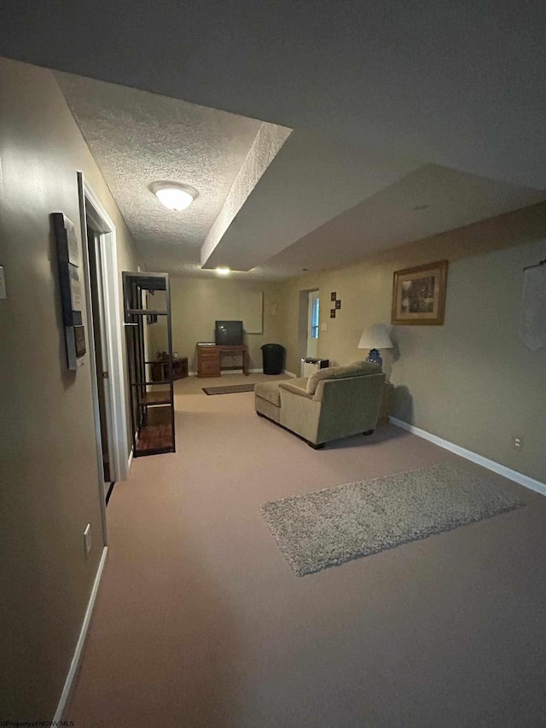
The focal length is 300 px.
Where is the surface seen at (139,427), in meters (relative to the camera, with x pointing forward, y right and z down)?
(3.55, -1.59, 0.75)

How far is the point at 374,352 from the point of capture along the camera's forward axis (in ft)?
13.0

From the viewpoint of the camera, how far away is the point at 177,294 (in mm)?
6812

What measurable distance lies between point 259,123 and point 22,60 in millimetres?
1000

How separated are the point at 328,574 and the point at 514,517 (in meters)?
1.45

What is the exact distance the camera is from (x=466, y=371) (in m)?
2.98

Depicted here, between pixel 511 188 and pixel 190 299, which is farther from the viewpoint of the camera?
pixel 190 299

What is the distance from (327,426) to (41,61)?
2985 mm

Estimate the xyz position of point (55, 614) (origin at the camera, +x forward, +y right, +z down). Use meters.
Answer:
(1.00, -0.73, 0.84)

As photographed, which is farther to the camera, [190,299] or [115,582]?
[190,299]

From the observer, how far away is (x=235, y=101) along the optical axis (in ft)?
3.42

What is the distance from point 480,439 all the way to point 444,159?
252 centimetres

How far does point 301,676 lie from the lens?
45.0 inches

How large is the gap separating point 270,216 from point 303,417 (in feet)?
6.57

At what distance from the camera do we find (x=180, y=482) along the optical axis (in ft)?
8.11

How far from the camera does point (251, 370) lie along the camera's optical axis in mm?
7488

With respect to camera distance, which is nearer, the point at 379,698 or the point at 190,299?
the point at 379,698

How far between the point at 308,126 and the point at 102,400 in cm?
230

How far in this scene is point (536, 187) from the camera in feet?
5.45

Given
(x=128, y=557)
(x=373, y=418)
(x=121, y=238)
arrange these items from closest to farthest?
(x=128, y=557) → (x=121, y=238) → (x=373, y=418)

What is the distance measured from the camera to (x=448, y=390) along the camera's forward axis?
3.18 metres

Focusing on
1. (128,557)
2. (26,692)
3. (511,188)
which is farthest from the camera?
(511,188)

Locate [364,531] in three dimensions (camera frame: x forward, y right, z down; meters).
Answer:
(1.90, 0.59, 1.07)
